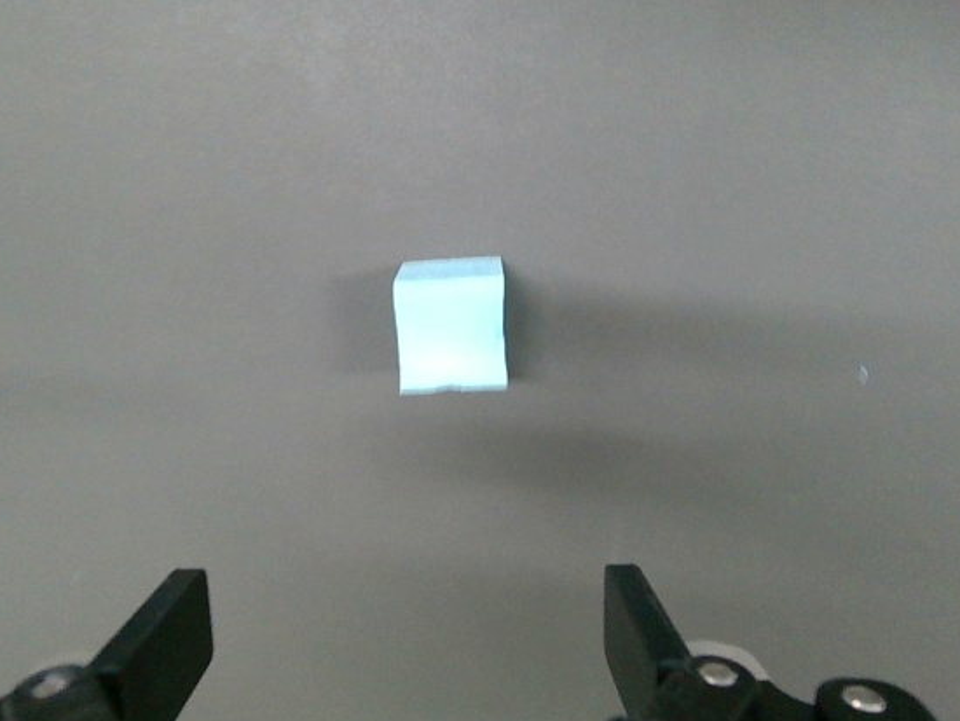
Must the jaws be moved left so they line up with the blue block? Answer yes or no.
Answer: no
quick one: wrist camera frame, up or down for the fingers to point at the blue block
Answer: up
Report the distance the blue block lies ahead of the fingertips along the gripper's heading. (in centimetres) Digits only.
Answer: 22
